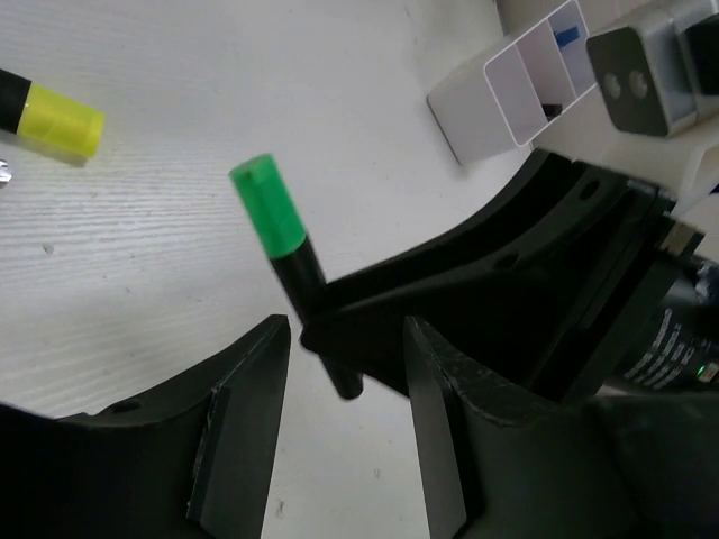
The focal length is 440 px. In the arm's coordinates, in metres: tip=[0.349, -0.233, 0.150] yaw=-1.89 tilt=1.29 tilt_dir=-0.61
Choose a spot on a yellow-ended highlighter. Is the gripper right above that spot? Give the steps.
Yellow-ended highlighter: at (36, 112)
Going straight down, the gripper lands at: (313, 329)
Offset right in the picture: about -0.086 m
Offset up in the picture: about 0.103 m
Picture right, in the arm's axes = (cos(yaw), sin(yaw)) = (cos(-1.89), sin(-1.89)) = (-0.314, -0.949)
Picture up, in the arm's axes = (-sin(yaw), cos(yaw)) = (0.949, -0.314)
Move = offset right * picture right + offset up * picture up = -0.086 * (-0.314, -0.949) + 0.103 * (0.949, -0.314) = (0.125, 0.049) m
Target = tip + move = (0.349, -0.233) + (0.125, 0.049) = (0.474, -0.184) m
Distance to move = sqrt(0.125^2 + 0.049^2) = 0.134 m
Lined up (within 0.02 m)? 0.134 >= 0.02, so no
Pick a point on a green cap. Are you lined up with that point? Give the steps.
Green cap: at (258, 182)
Going straight down, the gripper lands at: (313, 329)
Offset right in the picture: about -0.032 m
Offset up in the picture: about 0.044 m
Picture right, in the arm's axes = (cos(yaw), sin(yaw)) = (cos(-1.89), sin(-1.89)) = (-0.314, -0.949)
Picture up, in the arm's axes = (-sin(yaw), cos(yaw)) = (0.949, -0.314)
Move = offset right * picture right + offset up * picture up = -0.032 * (-0.314, -0.949) + 0.044 * (0.949, -0.314) = (0.052, 0.017) m
Target = tip + move = (0.349, -0.233) + (0.052, 0.017) = (0.401, -0.216) m
Distance to move = sqrt(0.052^2 + 0.017^2) = 0.055 m
Lined up (within 0.02 m)? 0.055 >= 0.02, so no
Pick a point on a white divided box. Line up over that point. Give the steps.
White divided box: at (485, 106)
Going straight down, the gripper lands at: (313, 329)
Offset right in the picture: about 0.259 m
Offset up in the picture: about 0.262 m
Picture right, in the arm's axes = (cos(yaw), sin(yaw)) = (cos(-1.89), sin(-1.89)) = (-0.314, -0.949)
Picture up, in the arm's axes = (-sin(yaw), cos(yaw)) = (0.949, -0.314)
Move = offset right * picture right + offset up * picture up = 0.259 * (-0.314, -0.949) + 0.262 * (0.949, -0.314) = (0.167, -0.328) m
Target = tip + move = (0.349, -0.233) + (0.167, -0.328) = (0.516, -0.561) m
Distance to move = sqrt(0.167^2 + (-0.328)^2) = 0.368 m
Lined up before the move (within 0.02 m)? 0.368 >= 0.02, so no
